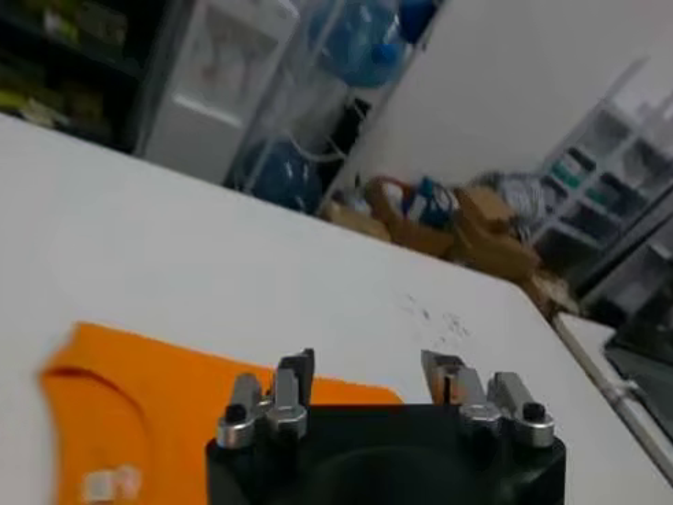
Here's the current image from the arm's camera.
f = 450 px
[request] how far away is the T-shirt seen at (139, 420) from the camera in this shot
I need it in feet.
[reply] 1.0 feet.
[request] Compute the depth of the point at (463, 62) in camera coordinates. I need it in feet.
[reply] 6.8 feet.
[request] Check which of the point at (450, 88) and the point at (88, 419) is farther from the camera.
[reply] The point at (450, 88).
[request] Distance from camera to the point at (26, 142): does it exceed 1 foot? Reply YES or NO.
[reply] YES.
[request] Range to the point at (417, 89), in feet?
[reply] 6.9 feet.
[request] what depth is the point at (443, 196) at
I need it in feet.
[reply] 7.6 feet.
[request] Please report the distance between the lens and the point at (328, 81). I need it in feet.
[reply] 6.4 feet.
